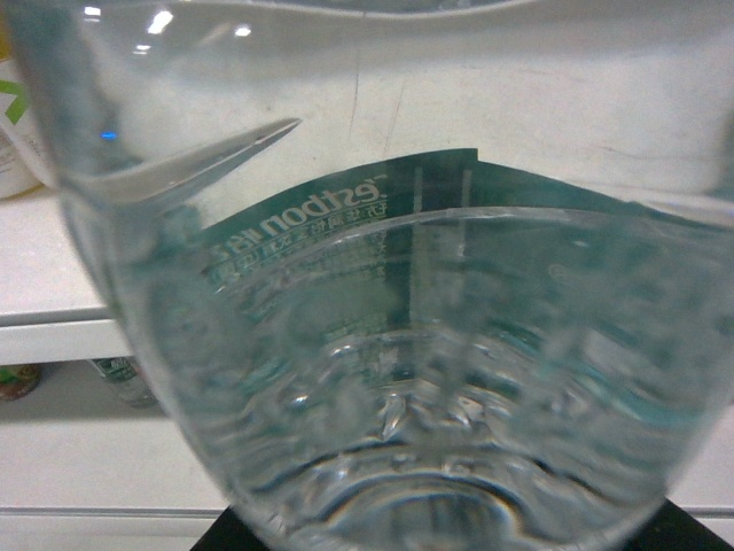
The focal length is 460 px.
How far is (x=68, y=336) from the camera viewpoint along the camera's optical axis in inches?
10.82

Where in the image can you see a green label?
(396, 266)

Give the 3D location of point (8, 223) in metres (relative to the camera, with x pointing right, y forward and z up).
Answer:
(-0.299, 0.371, 0.051)

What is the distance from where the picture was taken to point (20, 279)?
0.302m

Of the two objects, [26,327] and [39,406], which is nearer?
[26,327]

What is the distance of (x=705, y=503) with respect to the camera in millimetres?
398

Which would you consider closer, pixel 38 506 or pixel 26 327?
pixel 26 327

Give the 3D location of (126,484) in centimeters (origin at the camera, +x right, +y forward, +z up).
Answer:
(-27.3, 50.1, -22.2)

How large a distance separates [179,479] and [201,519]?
0.176 feet

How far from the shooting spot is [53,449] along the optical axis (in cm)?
55.2

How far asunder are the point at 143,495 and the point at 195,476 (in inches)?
2.28

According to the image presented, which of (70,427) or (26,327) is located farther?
(70,427)

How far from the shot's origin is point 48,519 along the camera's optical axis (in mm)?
497

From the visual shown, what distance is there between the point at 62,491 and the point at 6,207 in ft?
1.063

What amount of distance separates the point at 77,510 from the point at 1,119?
408mm

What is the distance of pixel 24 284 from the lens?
29.7 centimetres

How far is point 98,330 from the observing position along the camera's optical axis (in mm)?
268

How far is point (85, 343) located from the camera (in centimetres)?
27.6
